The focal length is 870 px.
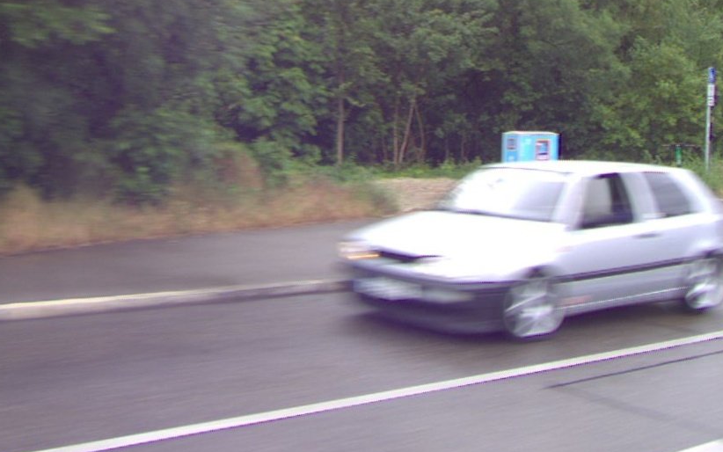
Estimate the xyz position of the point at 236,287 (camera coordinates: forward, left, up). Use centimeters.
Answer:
(841, 123, -57)

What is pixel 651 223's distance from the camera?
8.37 meters

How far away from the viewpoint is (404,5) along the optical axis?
84.8ft

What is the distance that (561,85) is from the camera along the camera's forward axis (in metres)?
28.1

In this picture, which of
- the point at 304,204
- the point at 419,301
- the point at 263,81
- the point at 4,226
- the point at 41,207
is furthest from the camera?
the point at 263,81

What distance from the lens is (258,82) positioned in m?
24.7

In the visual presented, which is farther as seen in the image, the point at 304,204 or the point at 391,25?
the point at 391,25

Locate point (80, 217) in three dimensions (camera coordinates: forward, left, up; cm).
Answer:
(1089, 364, 8)

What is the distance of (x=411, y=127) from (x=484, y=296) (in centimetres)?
2183

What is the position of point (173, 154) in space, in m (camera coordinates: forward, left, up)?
(12.48, 2.77, 1.00)

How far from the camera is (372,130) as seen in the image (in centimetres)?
2600

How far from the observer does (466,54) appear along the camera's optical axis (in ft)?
82.5

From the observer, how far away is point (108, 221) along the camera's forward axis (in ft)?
36.1

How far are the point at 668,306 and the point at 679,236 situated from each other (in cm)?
65

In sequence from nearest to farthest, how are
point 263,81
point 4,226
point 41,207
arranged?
point 4,226
point 41,207
point 263,81

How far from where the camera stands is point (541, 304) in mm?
7532

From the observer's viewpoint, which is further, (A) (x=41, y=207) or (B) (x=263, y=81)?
(B) (x=263, y=81)

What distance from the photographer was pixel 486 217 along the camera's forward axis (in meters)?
7.89

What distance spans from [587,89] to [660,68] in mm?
2205

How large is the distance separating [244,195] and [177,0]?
120 inches

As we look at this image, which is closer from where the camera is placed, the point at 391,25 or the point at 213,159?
the point at 213,159

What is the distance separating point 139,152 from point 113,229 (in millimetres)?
1419

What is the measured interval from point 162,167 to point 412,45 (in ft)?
43.8
